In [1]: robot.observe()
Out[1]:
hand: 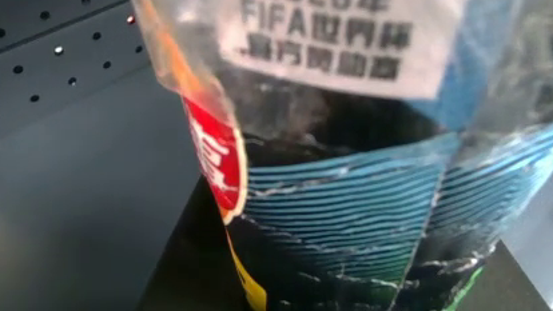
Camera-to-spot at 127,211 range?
Roughly 23.5 centimetres
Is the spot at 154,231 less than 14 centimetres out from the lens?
No
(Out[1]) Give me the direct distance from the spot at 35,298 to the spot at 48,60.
Roughly 12.1 centimetres
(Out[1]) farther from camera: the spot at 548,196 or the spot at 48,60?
The spot at 548,196
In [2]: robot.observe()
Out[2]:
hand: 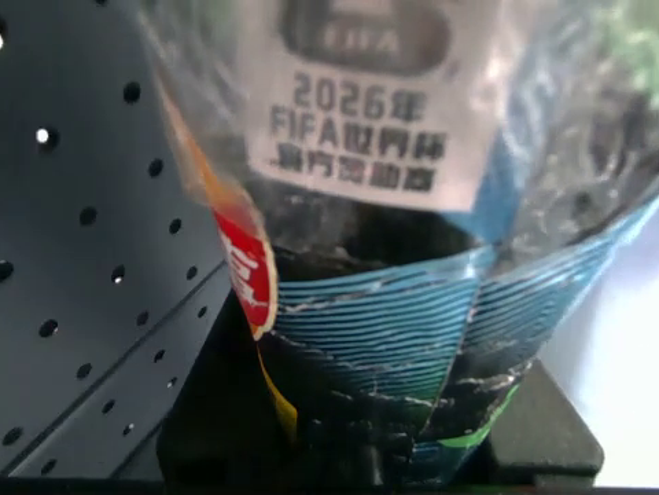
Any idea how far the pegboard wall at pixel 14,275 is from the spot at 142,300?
Roughly 4.5 centimetres
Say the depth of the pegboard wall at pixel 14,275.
Roughly 9.9 centimetres
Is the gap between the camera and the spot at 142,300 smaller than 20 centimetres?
Yes
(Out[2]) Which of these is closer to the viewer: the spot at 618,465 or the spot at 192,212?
The spot at 192,212
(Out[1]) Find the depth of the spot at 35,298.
Roughly 20.2 centimetres
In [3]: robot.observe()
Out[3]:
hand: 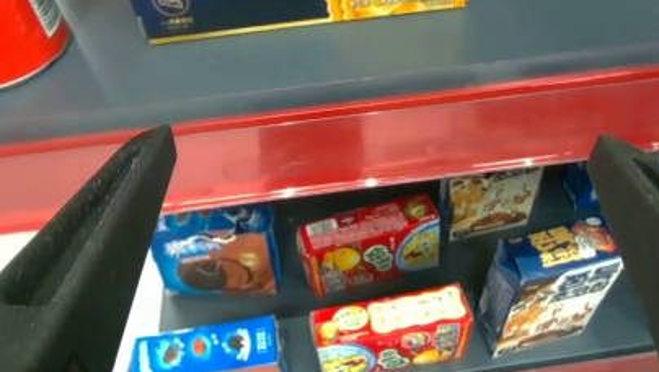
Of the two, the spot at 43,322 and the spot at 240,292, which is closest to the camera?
The spot at 43,322
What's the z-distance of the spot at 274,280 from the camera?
Roughly 56.8 centimetres
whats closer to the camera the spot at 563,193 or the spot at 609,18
The spot at 609,18
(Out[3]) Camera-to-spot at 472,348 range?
Roughly 52.0 centimetres
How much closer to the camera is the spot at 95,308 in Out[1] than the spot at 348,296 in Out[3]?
36.7 centimetres
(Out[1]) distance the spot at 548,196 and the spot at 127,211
Roughly 25.7 centimetres
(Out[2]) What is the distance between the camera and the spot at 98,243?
Roughly 11.6 centimetres
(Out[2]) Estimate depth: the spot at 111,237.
Roughly 12.0 centimetres
